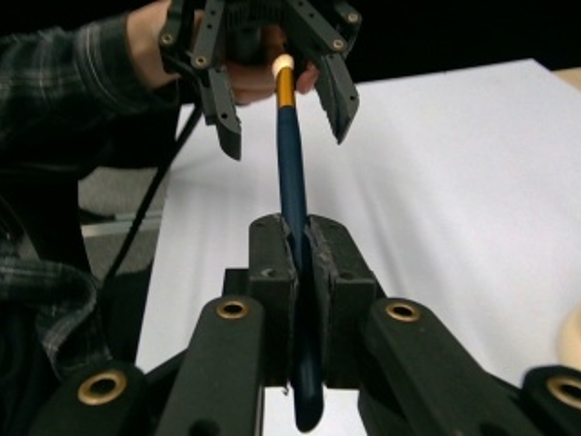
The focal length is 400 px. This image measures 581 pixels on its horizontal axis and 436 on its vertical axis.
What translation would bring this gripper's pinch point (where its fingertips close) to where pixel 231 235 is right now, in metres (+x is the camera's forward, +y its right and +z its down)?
(0.249, -0.054, 0.009)

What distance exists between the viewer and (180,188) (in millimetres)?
420

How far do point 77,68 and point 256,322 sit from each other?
1.094 feet

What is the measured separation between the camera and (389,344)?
63 mm

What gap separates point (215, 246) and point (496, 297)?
0.740 feet

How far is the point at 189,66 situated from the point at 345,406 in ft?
0.711

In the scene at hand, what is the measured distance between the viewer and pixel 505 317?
11.27 inches

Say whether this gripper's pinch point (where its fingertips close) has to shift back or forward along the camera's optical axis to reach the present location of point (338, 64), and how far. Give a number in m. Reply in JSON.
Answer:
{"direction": "forward", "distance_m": 0.088}

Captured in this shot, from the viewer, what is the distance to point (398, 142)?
17.85 inches

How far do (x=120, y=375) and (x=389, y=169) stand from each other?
39.3 centimetres

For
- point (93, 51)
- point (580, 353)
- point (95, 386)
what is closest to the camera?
point (95, 386)

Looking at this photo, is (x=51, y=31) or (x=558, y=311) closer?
(x=558, y=311)

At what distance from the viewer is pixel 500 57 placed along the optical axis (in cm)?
97.7

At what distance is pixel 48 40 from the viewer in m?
0.317

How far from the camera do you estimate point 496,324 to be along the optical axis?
28.3 centimetres

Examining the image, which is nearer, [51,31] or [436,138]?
[51,31]

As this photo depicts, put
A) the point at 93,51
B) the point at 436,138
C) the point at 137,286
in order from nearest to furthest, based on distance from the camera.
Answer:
the point at 93,51 < the point at 137,286 < the point at 436,138

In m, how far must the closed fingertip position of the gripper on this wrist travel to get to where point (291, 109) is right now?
0.059

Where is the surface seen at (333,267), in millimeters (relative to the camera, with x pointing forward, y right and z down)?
(79, 8, 10)

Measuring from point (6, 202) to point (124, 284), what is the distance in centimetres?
19.0

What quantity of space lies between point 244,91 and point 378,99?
12.30 inches

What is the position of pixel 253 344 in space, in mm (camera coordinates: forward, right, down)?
(60, -6, 19)

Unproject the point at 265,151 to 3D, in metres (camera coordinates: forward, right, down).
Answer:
(0.459, -0.029, -0.077)

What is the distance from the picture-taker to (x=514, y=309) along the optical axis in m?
0.291

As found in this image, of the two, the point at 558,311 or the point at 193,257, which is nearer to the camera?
the point at 558,311

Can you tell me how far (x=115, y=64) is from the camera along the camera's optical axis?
30.7 cm

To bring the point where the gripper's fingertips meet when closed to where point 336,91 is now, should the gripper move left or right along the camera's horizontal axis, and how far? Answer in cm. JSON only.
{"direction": "right", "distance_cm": 2.3}
